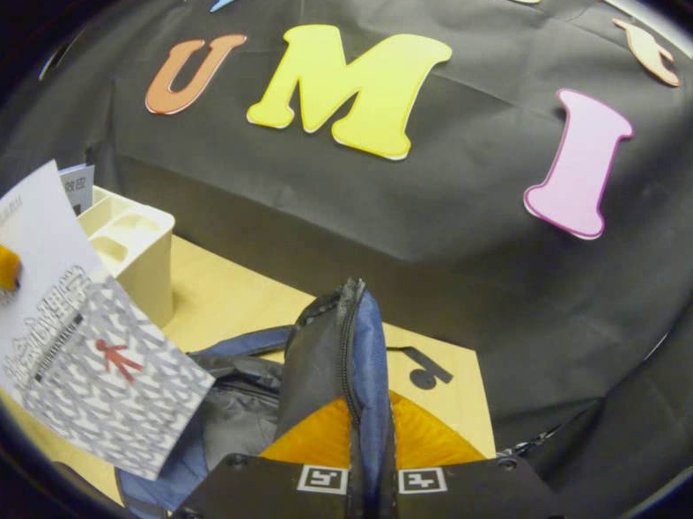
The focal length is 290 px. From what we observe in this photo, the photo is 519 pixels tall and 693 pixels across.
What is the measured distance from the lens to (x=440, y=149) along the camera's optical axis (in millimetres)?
413

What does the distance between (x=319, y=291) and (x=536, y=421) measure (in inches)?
29.13

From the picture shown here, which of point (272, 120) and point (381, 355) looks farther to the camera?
point (272, 120)

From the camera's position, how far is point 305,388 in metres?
0.144

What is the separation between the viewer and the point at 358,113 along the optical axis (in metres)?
0.441

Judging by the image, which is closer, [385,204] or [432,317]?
[385,204]

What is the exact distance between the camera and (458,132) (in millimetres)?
393

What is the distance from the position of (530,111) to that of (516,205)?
0.646 ft

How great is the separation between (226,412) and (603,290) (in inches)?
27.48

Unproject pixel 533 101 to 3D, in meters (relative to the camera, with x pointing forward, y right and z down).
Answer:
(0.322, 0.304, -0.314)

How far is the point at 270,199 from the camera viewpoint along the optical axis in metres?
0.539

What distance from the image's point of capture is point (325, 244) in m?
0.537

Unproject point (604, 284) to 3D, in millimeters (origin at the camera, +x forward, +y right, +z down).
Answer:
(376, 507, 52)

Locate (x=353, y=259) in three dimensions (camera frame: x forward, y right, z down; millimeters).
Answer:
(533, 13, 1)

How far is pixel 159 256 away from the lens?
0.335 m

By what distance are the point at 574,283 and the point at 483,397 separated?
12.52 inches

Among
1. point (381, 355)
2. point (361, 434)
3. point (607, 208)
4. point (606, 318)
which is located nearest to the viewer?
point (361, 434)

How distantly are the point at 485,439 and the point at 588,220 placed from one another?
466 millimetres

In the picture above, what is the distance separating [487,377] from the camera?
55.8 centimetres

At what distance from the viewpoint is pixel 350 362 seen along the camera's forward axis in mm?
128

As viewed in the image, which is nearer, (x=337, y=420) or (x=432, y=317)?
(x=337, y=420)

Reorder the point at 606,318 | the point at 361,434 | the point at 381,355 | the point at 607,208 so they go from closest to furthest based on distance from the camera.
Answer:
the point at 361,434 < the point at 381,355 < the point at 607,208 < the point at 606,318

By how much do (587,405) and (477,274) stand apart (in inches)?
22.21
